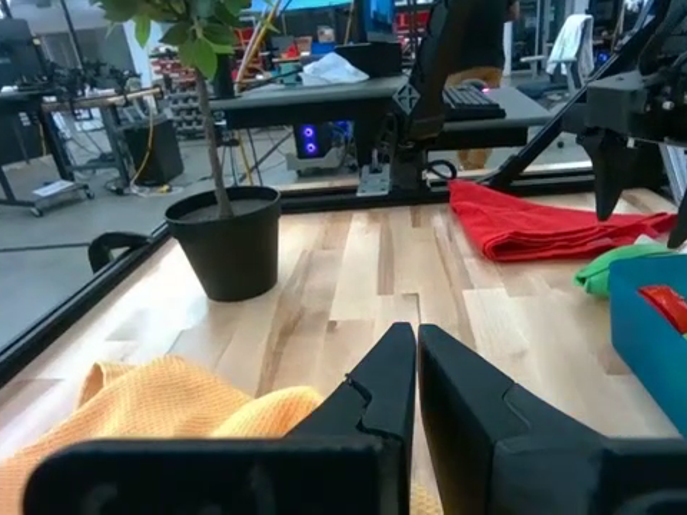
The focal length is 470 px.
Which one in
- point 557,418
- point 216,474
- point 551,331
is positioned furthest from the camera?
point 551,331

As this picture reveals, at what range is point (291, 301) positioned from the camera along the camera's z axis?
1.627ft

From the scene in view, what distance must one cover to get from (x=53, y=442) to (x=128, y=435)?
4.3 cm

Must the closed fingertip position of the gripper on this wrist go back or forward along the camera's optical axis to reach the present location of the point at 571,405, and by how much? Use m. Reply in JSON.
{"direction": "forward", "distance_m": 0.196}

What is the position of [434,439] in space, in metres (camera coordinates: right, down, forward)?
(0.017, 0.034, 0.084)

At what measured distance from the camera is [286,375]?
14.96 inches

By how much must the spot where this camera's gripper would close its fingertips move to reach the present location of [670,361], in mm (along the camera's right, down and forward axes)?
(190, 46, 170)

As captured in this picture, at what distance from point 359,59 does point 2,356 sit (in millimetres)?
1056

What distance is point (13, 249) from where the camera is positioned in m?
3.062

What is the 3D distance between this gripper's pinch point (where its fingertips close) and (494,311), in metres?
0.346

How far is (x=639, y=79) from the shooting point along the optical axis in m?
0.338

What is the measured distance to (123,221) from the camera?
3316 mm

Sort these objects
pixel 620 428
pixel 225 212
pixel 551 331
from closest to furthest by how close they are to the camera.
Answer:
1. pixel 620 428
2. pixel 551 331
3. pixel 225 212

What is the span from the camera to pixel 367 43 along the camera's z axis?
1.191 meters

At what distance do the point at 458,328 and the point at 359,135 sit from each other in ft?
2.391

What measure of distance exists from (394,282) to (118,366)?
0.274 meters

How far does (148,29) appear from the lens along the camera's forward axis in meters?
0.442

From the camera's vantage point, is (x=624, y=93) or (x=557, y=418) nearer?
(x=557, y=418)

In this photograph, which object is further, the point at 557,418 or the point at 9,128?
the point at 9,128

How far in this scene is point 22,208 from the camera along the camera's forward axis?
388.8 cm

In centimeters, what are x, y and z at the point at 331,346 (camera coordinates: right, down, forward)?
(-1.0, 7.9, 41.1)

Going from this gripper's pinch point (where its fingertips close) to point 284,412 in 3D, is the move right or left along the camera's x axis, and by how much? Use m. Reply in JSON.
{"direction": "left", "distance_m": 0.052}

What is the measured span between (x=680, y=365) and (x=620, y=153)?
220 mm

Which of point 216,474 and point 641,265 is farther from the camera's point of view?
point 641,265

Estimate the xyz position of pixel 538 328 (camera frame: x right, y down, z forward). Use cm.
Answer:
(17.0, 6.2, 39.2)

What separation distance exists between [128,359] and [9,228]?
3770 millimetres

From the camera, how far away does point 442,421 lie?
0.079 metres
